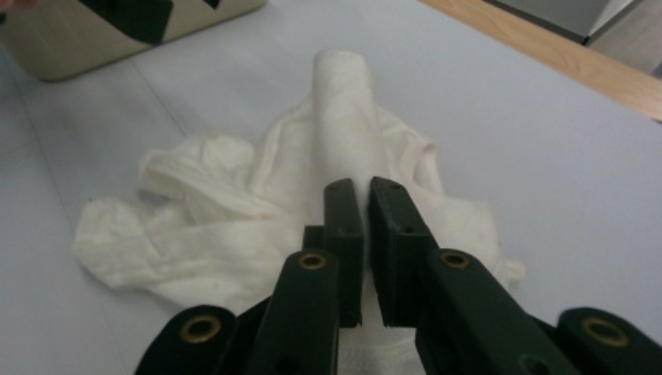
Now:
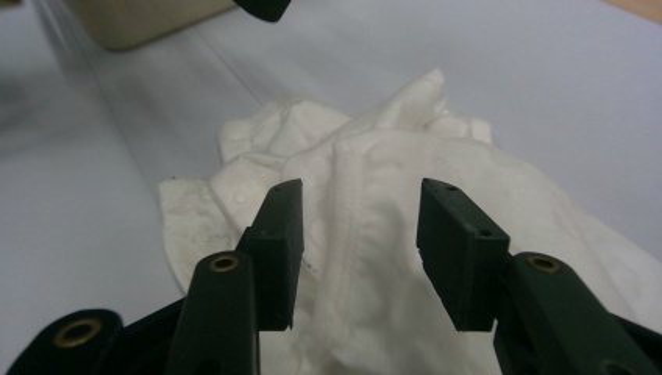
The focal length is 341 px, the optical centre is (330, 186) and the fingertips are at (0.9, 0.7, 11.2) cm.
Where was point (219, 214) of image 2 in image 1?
[129, 237]
